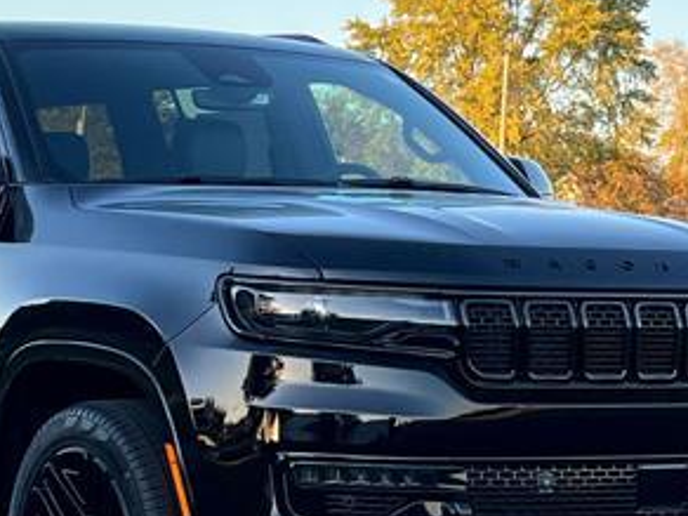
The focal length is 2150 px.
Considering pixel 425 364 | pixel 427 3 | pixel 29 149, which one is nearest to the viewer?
pixel 425 364

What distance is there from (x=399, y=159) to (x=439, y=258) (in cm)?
182

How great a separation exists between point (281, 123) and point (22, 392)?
1.38 meters

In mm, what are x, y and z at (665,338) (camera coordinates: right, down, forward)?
(804, 201, 5461)

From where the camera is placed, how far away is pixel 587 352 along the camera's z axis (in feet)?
17.5

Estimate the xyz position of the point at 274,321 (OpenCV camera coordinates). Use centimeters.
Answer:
(-17, 15, 522)

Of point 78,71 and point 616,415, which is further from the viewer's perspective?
point 78,71

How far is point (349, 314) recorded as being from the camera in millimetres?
5179

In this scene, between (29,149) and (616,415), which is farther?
(29,149)

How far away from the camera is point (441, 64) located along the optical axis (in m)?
78.7

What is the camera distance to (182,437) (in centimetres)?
533

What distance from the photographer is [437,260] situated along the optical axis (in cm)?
525

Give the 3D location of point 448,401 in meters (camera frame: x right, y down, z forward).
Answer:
(0.25, 0.34, 5.15)

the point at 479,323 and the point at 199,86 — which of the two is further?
the point at 199,86

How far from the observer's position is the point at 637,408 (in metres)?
5.36

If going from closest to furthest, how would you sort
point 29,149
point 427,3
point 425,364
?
point 425,364 → point 29,149 → point 427,3

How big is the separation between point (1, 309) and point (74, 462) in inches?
21.2

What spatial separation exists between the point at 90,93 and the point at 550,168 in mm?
69003

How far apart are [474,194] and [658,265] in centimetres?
142

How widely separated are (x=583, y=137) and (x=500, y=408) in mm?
73537

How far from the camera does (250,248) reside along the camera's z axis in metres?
5.30

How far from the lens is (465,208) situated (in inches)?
236

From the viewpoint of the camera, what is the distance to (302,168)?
22.1 ft
